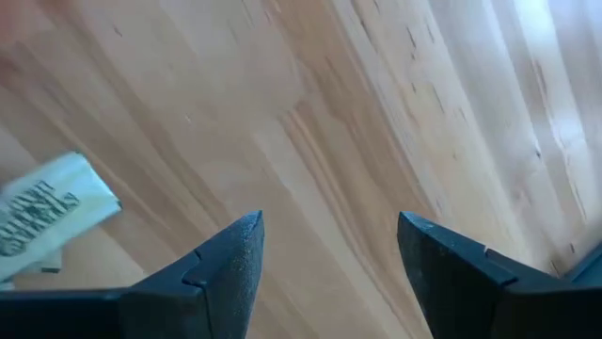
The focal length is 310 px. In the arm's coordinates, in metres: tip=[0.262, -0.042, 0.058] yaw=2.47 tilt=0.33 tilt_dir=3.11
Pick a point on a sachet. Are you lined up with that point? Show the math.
Sachet: pixel (52, 217)
Where the gripper would land: (290, 182)
Offset right in the picture ≈ -0.113 m
Offset up in the picture ≈ -0.007 m
Picture right, in the arm's axes = (cos(yaw), sin(yaw)) = (cos(2.47), sin(2.47)) = (-0.783, 0.622)
Picture up, in the arm's axes = (-sin(yaw), cos(yaw)) = (-0.622, -0.783)
Move = offset right · picture right + offset up · picture up = -0.113 · (-0.783, 0.622) + (-0.007) · (-0.622, -0.783) = (0.093, -0.065) m
Target = tip + move = (0.262, -0.042) + (0.093, -0.065) = (0.355, -0.107) m
Length of the move = √(0.093² + (-0.065)²) = 0.113 m
Lined up (within 0.02 m)? 0.113 ≥ 0.02, so no
